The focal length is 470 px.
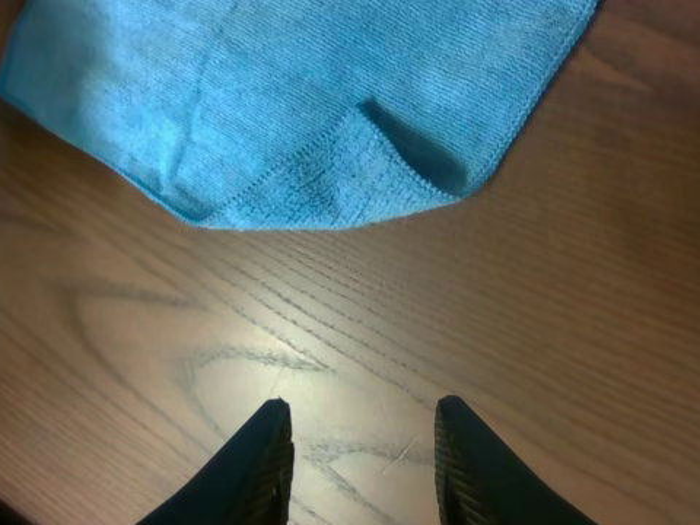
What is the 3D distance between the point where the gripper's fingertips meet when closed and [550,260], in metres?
0.153

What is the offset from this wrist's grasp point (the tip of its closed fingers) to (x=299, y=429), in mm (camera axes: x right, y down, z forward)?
(-28, 56, 163)

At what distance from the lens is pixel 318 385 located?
9.94 inches

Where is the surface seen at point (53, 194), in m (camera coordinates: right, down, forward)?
(-0.188, -0.043, 0.301)

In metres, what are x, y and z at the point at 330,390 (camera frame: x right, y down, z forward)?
(-0.010, 0.067, 0.250)

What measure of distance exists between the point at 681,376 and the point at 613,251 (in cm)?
6.1

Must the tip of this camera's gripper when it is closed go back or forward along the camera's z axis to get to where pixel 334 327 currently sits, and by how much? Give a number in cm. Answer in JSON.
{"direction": "forward", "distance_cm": 15.3}

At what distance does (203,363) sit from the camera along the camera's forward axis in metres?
0.274

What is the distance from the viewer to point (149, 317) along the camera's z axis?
284mm

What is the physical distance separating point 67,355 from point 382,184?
0.776 feet

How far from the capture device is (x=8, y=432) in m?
0.327

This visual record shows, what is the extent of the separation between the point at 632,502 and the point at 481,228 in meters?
0.140

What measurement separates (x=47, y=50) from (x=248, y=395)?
0.245 m

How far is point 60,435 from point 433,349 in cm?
25.6

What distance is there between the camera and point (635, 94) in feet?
0.650

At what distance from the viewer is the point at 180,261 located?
274mm

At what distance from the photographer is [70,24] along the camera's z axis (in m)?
0.286

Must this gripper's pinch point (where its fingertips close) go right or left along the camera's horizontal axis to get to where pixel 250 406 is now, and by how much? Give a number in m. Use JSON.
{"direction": "left", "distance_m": 0.057}

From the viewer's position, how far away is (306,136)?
23.9 centimetres

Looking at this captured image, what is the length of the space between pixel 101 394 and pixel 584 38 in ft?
1.084

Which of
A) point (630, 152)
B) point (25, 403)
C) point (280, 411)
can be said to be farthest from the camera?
point (25, 403)

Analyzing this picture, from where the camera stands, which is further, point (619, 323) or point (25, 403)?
point (25, 403)

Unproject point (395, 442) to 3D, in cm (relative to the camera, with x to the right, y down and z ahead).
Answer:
(2.4, 9.2, 24.1)

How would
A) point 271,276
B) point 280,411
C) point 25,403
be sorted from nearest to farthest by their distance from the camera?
point 280,411 → point 271,276 → point 25,403

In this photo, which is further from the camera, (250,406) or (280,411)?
(250,406)

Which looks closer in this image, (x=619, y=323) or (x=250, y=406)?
(x=619, y=323)

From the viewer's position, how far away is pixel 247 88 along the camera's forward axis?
249mm
